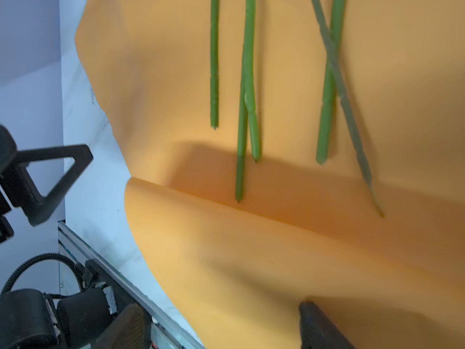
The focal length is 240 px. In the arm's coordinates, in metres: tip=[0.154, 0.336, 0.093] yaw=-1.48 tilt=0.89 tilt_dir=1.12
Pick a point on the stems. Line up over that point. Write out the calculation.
Stems: at (330, 55)
Where the gripper would land: (256, 291)
Error right in the picture ≈ 0.014 m
Error up in the picture ≈ 0.109 m
Picture right, in the arm's axes = (cos(yaw), sin(yaw)) = (cos(-1.48), sin(-1.48)) = (0.091, -0.996)
Picture up, in the arm's axes = (-sin(yaw), cos(yaw)) = (0.996, 0.091)
Move = error right × picture right + error up × picture up = 0.014 × (0.091, -0.996) + 0.109 × (0.996, 0.091) = (0.110, -0.004) m
Target = tip + move = (0.154, 0.336) + (0.110, -0.004) = (0.264, 0.332) m
Distance to move = √(0.110² + (-0.004)²) = 0.110 m
Already lined up (within 0.02 m)? 0.110 ≥ 0.02, so no
